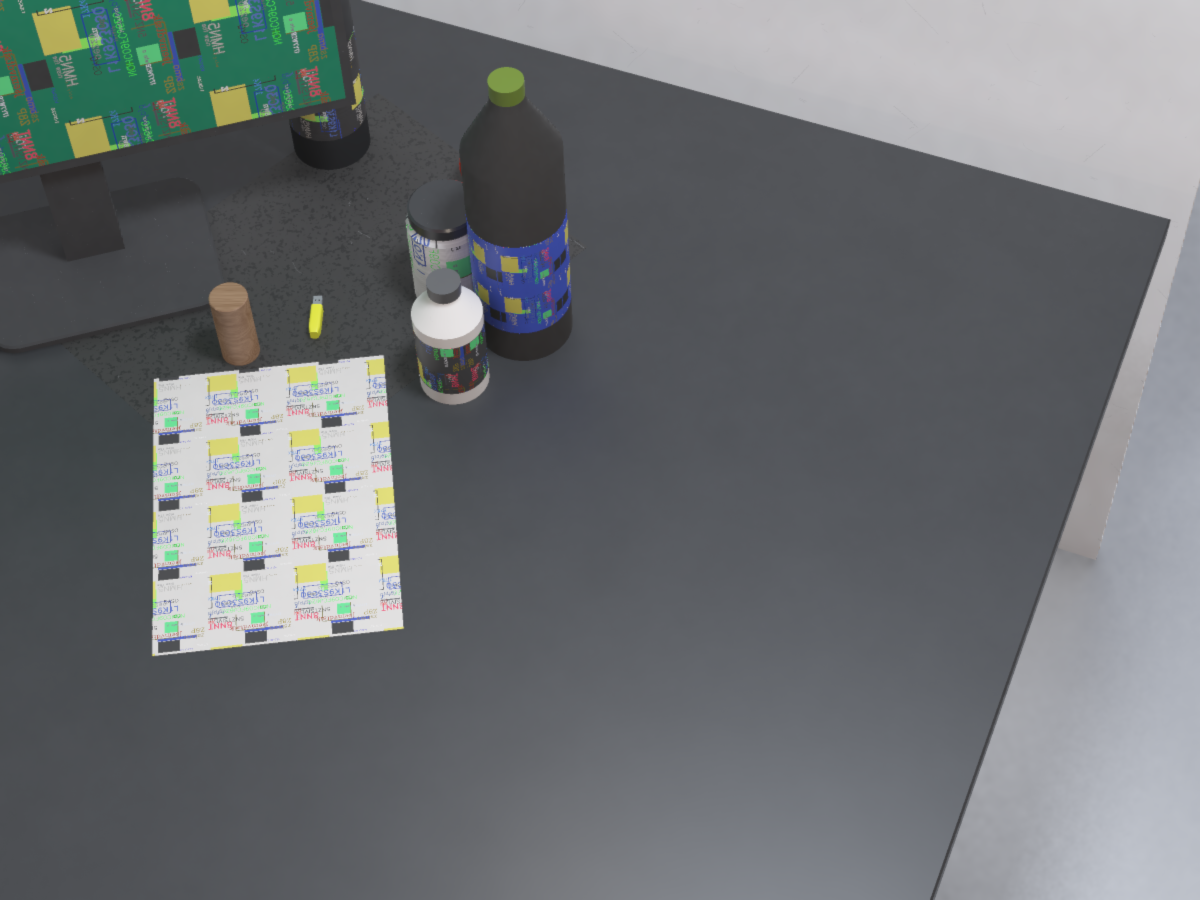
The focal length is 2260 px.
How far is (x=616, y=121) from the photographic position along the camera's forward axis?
88.53 inches

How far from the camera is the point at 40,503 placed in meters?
1.988

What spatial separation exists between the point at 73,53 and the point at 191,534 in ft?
1.392

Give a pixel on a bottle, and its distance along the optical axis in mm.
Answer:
[450,339], 1968 mm

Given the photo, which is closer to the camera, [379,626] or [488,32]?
[379,626]

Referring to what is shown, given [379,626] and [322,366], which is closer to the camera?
[379,626]

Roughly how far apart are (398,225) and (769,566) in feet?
1.711

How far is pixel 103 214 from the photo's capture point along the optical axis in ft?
6.914

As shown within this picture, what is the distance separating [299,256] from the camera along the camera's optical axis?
2.152 metres

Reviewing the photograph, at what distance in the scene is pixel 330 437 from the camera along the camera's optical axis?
79.64 inches

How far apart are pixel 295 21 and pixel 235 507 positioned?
428 millimetres

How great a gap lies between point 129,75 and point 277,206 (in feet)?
0.840

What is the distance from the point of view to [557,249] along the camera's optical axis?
197.4 cm

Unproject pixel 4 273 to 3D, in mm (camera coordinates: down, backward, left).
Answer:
(-166, -2135, 561)

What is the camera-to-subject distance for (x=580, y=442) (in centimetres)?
201.3

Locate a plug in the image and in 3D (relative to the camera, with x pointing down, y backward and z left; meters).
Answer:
[316,317], at (-0.122, -2.090, 0.262)

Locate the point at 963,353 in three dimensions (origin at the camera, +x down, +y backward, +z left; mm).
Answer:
(-88, -2063, -331)

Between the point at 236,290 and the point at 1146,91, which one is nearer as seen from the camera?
the point at 236,290

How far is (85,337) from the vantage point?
209.7cm
